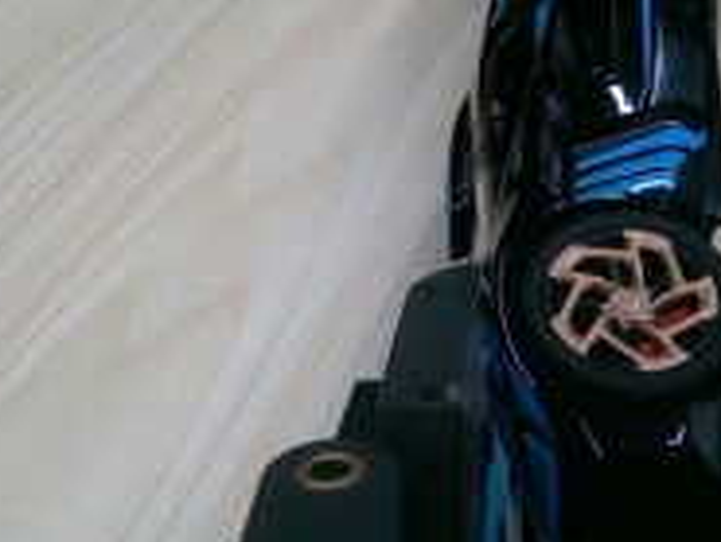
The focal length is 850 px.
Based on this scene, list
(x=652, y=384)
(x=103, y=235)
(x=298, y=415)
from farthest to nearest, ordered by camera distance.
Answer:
(x=103, y=235), (x=298, y=415), (x=652, y=384)

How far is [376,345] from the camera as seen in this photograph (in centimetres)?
16.0

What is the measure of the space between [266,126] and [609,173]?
4.83 inches

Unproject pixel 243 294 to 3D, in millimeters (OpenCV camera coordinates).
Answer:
(-22, 5, 172)

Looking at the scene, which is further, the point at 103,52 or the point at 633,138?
the point at 103,52

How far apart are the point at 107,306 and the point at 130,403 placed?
2.3 centimetres

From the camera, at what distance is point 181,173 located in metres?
0.192

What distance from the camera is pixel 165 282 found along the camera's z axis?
17.7 centimetres

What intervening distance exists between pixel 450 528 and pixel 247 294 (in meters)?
0.105

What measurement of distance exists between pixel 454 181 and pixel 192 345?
0.191 feet

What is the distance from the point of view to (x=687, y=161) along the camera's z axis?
0.274 ft

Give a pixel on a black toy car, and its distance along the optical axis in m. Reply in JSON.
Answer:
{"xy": [606, 126], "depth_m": 0.086}

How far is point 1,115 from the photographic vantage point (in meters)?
0.212

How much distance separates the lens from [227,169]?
19.1 centimetres

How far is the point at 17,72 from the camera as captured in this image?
0.720ft

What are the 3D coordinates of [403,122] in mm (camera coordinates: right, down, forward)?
(10, -33, 190)

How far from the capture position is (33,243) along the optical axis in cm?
18.8

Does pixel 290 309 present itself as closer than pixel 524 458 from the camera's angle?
No
